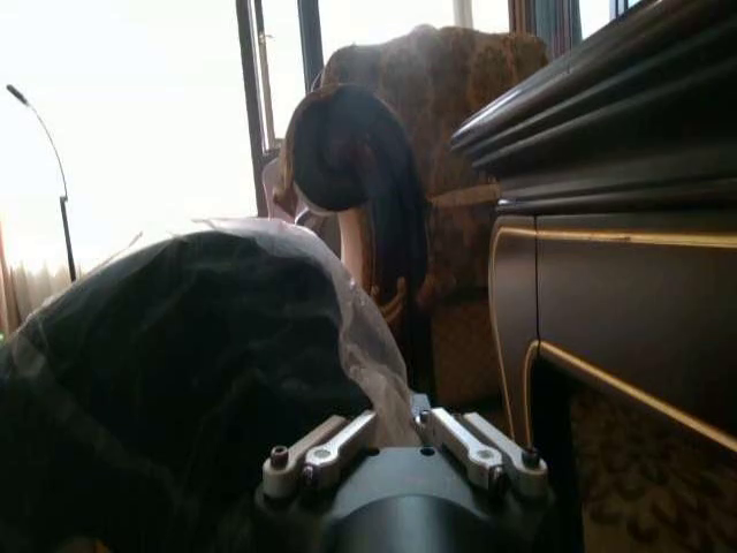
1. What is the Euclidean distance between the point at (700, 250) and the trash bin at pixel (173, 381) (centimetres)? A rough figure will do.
34 centimetres
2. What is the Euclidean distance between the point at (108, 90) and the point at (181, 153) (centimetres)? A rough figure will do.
61 centimetres
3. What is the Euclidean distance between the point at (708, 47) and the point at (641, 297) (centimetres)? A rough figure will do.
14 centimetres
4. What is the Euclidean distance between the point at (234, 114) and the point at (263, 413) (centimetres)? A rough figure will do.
352 centimetres
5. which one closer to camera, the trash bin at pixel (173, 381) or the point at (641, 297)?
The trash bin at pixel (173, 381)
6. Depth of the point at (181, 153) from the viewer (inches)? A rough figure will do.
129 inches
